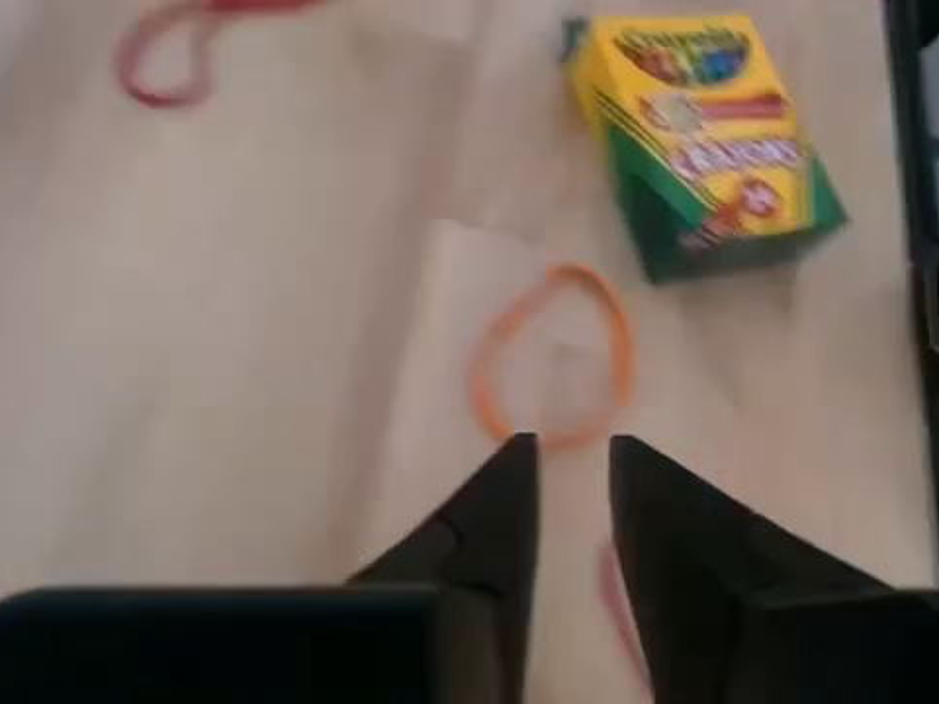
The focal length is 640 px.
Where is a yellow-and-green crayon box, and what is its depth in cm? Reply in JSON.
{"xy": [730, 204], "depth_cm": 21.1}
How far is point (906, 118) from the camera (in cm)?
29.4
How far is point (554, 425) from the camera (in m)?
0.20
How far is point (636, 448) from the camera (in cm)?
9.9
